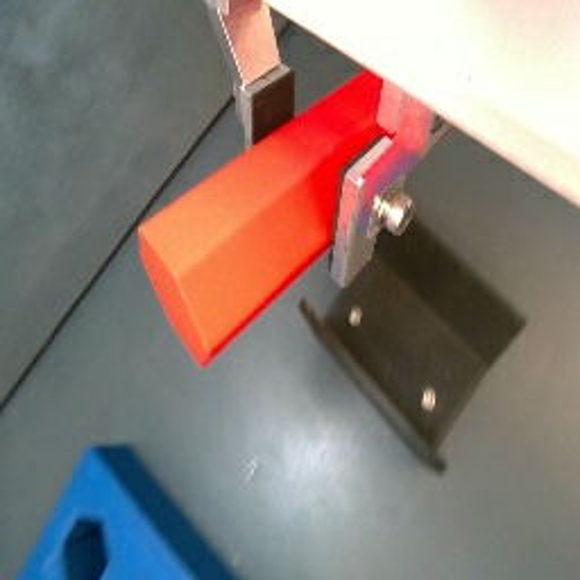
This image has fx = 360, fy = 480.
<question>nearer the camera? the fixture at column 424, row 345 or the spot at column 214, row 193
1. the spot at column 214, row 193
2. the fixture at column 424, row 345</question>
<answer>1</answer>
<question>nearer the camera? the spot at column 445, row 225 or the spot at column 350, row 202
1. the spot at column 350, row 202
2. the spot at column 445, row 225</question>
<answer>1</answer>
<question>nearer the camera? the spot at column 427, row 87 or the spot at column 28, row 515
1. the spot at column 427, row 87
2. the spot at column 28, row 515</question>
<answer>1</answer>
